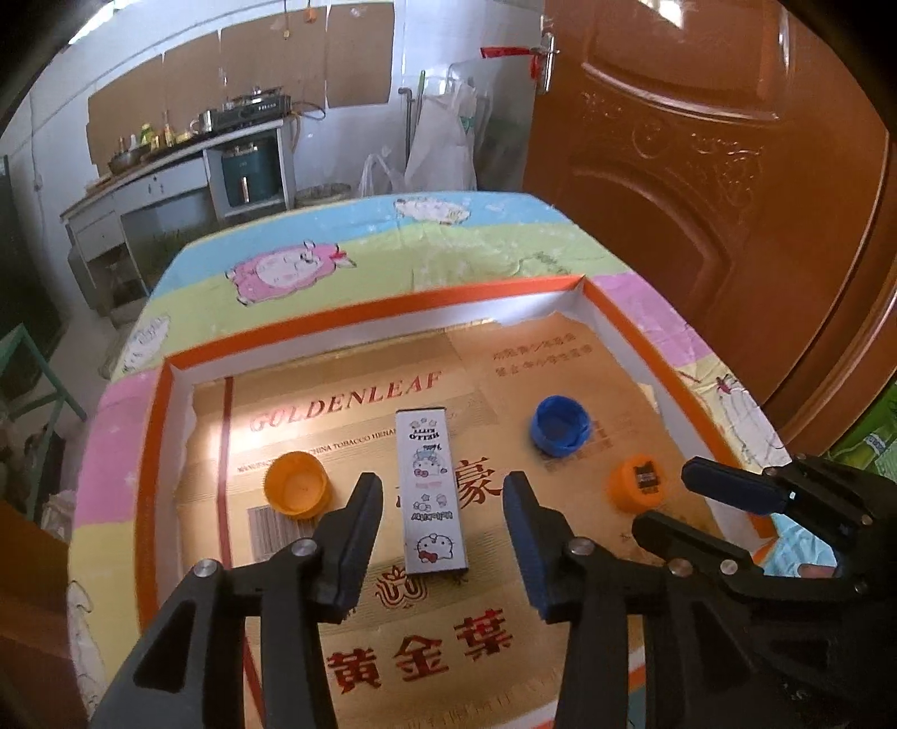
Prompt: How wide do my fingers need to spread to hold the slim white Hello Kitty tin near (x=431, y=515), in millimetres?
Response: Roughly 24 mm

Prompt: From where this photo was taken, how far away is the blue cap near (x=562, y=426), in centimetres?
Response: Roughly 17.2 cm

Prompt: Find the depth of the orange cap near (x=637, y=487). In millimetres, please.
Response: Roughly 145 mm

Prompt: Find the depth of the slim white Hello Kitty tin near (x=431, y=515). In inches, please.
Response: Roughly 5.3 in

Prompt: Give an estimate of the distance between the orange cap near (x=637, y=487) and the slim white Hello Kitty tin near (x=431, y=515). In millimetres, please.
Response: Roughly 100 mm

